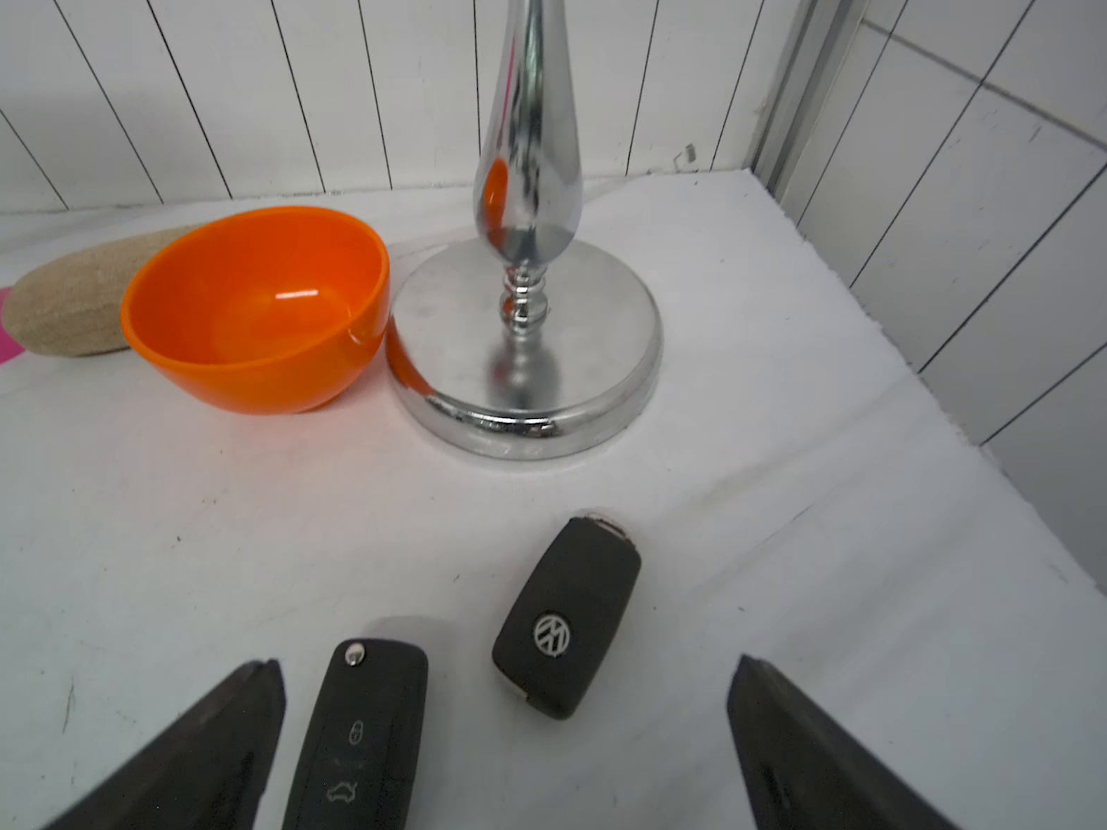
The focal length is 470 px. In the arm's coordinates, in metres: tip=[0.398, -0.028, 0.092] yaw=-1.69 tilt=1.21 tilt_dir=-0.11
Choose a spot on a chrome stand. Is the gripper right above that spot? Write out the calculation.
Chrome stand: pixel (527, 350)
Spot straight below the gripper: (510, 764)
Error right in the image ~ 0.008 m
Error up in the image ~ 0.161 m
Image right, in the arm's axes = (cos(yaw), sin(yaw)) = (cos(-1.69), sin(-1.69)) = (-0.119, -0.993)
Image up, in the arm's axes = (-sin(yaw), cos(yaw)) = (0.993, -0.119)
Move = error right * image right + error up * image up = 0.008 * (-0.119, -0.993) + 0.161 * (0.993, -0.119) = (0.159, -0.027) m
Goal = tip + move = (0.398, -0.028) + (0.159, -0.027) = (0.557, -0.055) m
Length of the move = sqrt(0.159**2 + (-0.027)**2) = 0.161 m
Lined up (within 0.02 m)? 0.161 >= 0.02, so no
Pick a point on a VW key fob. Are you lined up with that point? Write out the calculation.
VW key fob: pixel (567, 621)
Spot straight below the gripper: (510, 764)
Error right in the image ~ 0.020 m
Error up in the image ~ 0.038 m
Image right, in the arm's axes = (cos(yaw), sin(yaw)) = (cos(-1.69), sin(-1.69)) = (-0.119, -0.993)
Image up, in the arm's axes = (-sin(yaw), cos(yaw)) = (0.993, -0.119)
Move = error right * image right + error up * image up = 0.020 * (-0.119, -0.993) + 0.038 * (0.993, -0.119) = (0.035, -0.024) m
Goal = tip + move = (0.398, -0.028) + (0.035, -0.024) = (0.433, -0.052) m
Length of the move = sqrt(0.035**2 + (-0.024)**2) = 0.042 m
Lined up (within 0.02 m)? 0.042 >= 0.02, so no
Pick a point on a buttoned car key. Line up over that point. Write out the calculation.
Buttoned car key: pixel (361, 736)
Spot straight below the gripper: (510, 764)
Error right in the image ~ -0.046 m
Error up in the image ~ 0.004 m
Image right, in the arm's axes = (cos(yaw), sin(yaw)) = (cos(-1.69), sin(-1.69)) = (-0.119, -0.993)
Image up, in the arm's axes = (-sin(yaw), cos(yaw)) = (0.993, -0.119)
Move = error right * image right + error up * image up = -0.046 * (-0.119, -0.993) + 0.004 * (0.993, -0.119) = (0.009, 0.045) m
Goal = tip + move = (0.398, -0.028) + (0.009, 0.045) = (0.407, 0.017) m
Length of the move = sqrt(0.009**2 + 0.045**2) = 0.046 m
Lined up before moving (within 0.02 m)? 0.046 >= 0.02, so no
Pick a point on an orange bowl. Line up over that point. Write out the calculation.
Orange bowl: pixel (259, 328)
Spot straight below the gripper: (510, 764)
Error right in the image ~ -0.135 m
Error up in the image ~ 0.177 m
Image right, in the arm's axes = (cos(yaw), sin(yaw)) = (cos(-1.69), sin(-1.69)) = (-0.119, -0.993)
Image up, in the arm's axes = (-sin(yaw), cos(yaw)) = (0.993, -0.119)
Move = error right * image right + error up * image up = -0.135 * (-0.119, -0.993) + 0.177 * (0.993, -0.119) = (0.192, 0.113) m
Goal = tip + move = (0.398, -0.028) + (0.192, 0.113) = (0.590, 0.085) m
Length of the move = sqrt(0.192**2 + 0.113**2) = 0.223 m
Lined up before moving (within 0.02 m)? 0.223 >= 0.02, so no
